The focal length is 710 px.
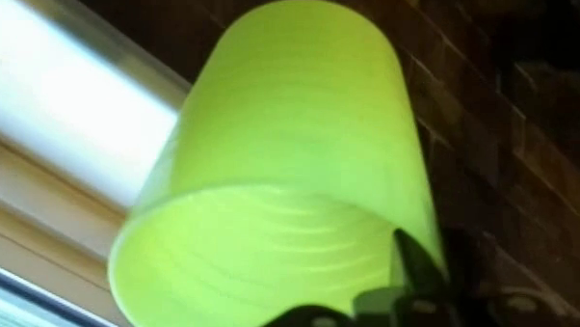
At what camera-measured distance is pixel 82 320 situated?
1.212ft

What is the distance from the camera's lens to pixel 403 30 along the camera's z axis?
48.4 centimetres

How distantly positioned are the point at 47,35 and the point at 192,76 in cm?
8.1

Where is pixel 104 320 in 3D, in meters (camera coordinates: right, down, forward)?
(-0.096, 0.081, 0.363)

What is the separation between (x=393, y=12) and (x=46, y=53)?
0.273 m

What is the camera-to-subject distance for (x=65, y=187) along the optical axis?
0.348m

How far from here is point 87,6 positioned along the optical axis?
0.909ft

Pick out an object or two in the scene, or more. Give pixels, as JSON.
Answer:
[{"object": "cup", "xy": [296, 112]}]

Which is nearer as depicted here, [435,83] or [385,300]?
[385,300]

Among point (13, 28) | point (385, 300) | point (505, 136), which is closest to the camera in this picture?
point (385, 300)

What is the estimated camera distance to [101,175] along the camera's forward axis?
13.13 inches

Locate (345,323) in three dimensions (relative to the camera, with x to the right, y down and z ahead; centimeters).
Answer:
(1.0, 2.8, 12.0)

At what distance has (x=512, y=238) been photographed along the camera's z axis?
1.589 ft

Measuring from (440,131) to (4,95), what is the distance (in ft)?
0.918

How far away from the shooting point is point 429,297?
129mm

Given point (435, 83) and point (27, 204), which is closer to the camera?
point (27, 204)

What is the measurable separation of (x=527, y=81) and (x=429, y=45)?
0.135 m

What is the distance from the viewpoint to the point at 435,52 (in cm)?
50.6
